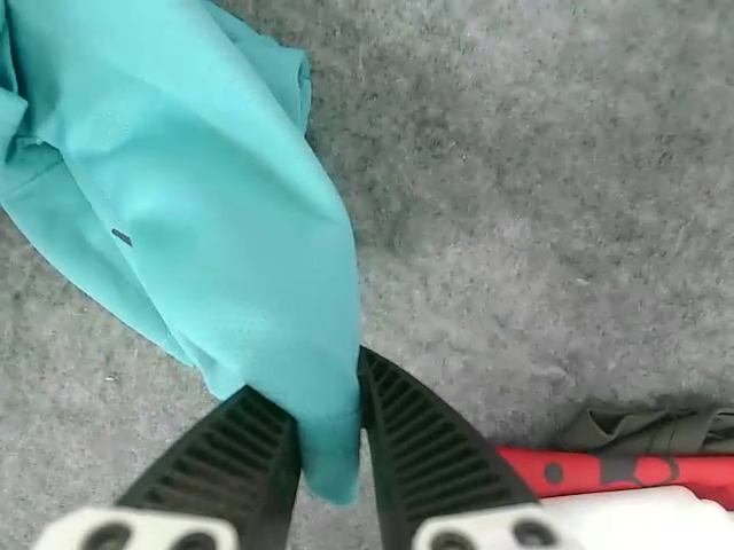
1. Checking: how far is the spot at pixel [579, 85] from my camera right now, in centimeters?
20.8 centimeters
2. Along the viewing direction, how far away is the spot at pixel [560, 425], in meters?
0.251 meters
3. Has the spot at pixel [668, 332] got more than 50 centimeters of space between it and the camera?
no
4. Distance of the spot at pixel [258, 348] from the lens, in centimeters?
10.8 centimeters
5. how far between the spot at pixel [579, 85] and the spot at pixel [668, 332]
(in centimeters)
12.0 centimeters
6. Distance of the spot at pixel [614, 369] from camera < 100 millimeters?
no
